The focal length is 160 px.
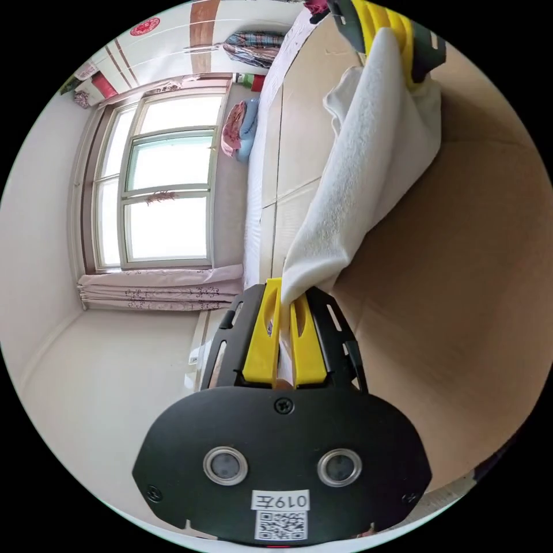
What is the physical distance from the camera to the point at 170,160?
187.9 cm

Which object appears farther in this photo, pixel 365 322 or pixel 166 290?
pixel 166 290

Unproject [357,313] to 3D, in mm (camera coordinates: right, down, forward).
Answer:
(134, 56, 256)

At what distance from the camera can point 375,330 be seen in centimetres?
21.5

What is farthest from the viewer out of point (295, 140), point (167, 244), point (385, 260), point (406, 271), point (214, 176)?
point (167, 244)

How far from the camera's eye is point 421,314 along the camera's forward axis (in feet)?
0.47

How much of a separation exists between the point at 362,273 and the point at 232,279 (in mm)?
2347

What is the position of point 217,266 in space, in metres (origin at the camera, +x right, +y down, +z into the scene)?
(-0.968, -0.214, 2.423)

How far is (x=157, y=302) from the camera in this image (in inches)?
83.23

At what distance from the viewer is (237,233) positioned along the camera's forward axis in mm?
2310

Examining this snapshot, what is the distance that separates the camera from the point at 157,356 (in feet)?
4.70

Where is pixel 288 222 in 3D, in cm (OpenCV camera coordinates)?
(3.2, -21.2, 57.1)

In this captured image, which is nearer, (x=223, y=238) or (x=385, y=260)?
(x=385, y=260)

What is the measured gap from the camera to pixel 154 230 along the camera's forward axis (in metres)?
2.22

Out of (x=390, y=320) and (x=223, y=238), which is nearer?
(x=390, y=320)

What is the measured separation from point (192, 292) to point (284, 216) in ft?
6.91

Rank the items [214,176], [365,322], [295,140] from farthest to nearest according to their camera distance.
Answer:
[214,176] → [295,140] → [365,322]

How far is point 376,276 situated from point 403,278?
4.7cm

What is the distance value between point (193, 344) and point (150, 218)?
2.21 m

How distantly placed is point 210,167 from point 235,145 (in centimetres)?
80.4

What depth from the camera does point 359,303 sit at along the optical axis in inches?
9.91

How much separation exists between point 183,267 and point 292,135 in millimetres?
2649

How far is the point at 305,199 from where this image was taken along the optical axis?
0.43m
